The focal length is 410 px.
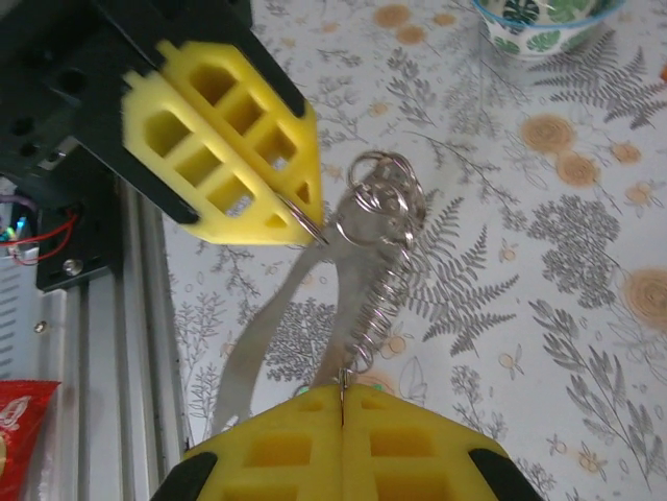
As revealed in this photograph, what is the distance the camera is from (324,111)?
37.6 centimetres

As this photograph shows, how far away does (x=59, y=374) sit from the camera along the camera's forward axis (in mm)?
292

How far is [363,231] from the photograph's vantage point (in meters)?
0.133

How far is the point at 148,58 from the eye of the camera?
9.9 centimetres

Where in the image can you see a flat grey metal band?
(262,334)

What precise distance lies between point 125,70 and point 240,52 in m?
0.029

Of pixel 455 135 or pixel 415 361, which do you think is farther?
pixel 455 135

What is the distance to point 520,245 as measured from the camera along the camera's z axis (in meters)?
0.282

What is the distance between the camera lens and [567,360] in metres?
0.243

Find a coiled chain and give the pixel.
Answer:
(377, 303)

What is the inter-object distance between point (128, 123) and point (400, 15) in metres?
0.409

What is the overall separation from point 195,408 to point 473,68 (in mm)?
364

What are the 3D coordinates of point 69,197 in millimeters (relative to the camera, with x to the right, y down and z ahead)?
(-223, -44, 337)

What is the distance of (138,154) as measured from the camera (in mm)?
102

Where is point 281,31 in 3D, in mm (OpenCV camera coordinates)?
(-60, -241, 447)

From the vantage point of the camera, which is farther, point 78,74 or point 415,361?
point 415,361

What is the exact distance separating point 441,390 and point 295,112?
19.6cm

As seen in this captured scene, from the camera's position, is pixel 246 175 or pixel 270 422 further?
pixel 246 175

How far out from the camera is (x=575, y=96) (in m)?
0.336
